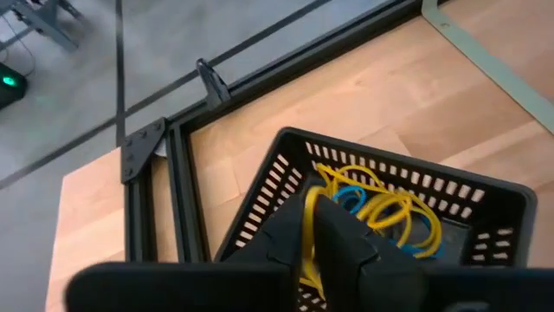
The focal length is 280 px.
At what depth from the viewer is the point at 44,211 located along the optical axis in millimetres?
1623

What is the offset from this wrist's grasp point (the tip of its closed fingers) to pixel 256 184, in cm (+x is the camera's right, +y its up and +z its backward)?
(-2.6, 0.1, -9.0)

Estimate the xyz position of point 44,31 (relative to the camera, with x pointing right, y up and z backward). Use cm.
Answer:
(-199.2, 107.7, -235.2)

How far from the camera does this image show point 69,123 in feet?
6.309

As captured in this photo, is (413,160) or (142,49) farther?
(142,49)

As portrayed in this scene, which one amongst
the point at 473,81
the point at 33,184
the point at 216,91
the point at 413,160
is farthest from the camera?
the point at 33,184

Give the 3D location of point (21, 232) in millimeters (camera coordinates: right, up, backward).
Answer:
(-1504, -430, -1616)

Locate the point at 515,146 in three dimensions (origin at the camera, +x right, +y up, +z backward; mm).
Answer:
(170, 9, -200)

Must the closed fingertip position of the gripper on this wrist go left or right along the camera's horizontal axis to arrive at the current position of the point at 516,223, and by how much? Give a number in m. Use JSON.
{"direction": "right", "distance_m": 0.111}

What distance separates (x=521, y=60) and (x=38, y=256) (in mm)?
2044

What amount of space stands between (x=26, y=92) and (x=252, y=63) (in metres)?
2.159

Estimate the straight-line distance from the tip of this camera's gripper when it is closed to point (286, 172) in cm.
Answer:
11.2

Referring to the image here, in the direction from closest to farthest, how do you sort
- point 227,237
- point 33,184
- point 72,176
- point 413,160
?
point 413,160, point 227,237, point 72,176, point 33,184

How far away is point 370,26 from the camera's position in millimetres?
276

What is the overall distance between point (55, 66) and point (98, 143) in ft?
4.109

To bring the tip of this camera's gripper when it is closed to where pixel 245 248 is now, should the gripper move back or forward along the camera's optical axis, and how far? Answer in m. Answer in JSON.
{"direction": "back", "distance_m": 0.044}

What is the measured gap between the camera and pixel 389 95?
0.252 meters

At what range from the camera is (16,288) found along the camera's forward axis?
4.731 ft

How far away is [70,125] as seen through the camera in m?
1.912

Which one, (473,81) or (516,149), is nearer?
(516,149)

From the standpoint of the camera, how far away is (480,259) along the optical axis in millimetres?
163

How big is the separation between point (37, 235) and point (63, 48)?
1.787m

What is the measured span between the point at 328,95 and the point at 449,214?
0.487 feet

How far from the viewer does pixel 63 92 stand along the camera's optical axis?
84.28 inches

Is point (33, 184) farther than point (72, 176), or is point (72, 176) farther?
point (33, 184)

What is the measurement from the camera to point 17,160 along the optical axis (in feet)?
6.433

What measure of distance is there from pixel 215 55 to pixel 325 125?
1.598 m
